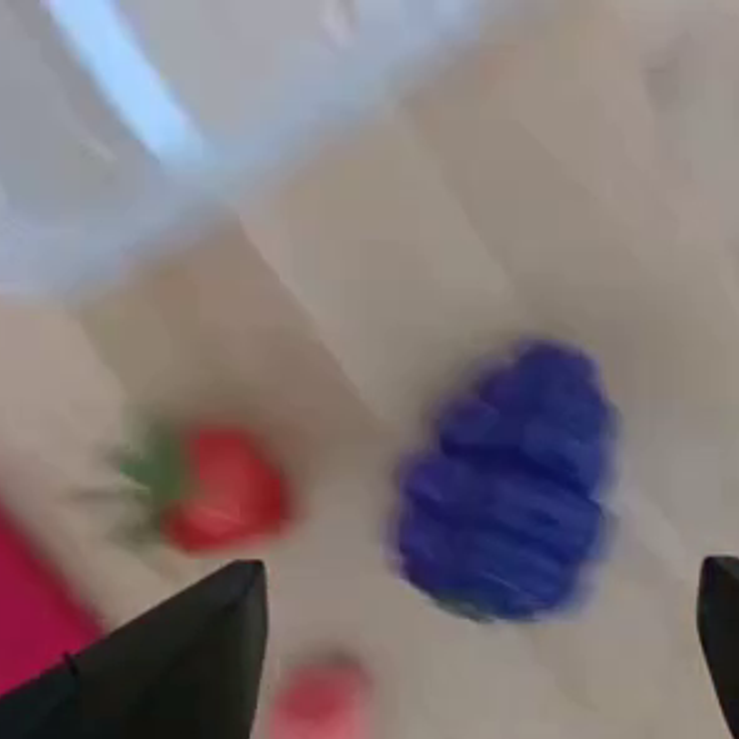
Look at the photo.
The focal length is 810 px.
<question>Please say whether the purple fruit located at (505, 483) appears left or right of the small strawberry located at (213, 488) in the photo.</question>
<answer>Right.</answer>
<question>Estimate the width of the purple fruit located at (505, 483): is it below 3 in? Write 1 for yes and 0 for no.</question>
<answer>1</answer>
